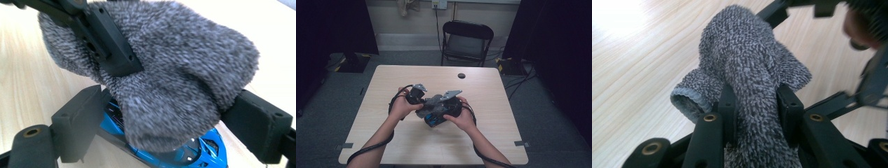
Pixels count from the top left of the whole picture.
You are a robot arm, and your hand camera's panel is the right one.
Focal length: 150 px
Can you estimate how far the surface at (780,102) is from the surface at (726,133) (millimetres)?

30 mm

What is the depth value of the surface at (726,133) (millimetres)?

72 mm

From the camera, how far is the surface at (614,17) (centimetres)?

23.0 cm

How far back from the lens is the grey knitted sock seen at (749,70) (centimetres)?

7.4 cm

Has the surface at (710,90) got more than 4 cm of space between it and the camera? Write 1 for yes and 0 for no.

1

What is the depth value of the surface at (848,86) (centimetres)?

27.4 cm

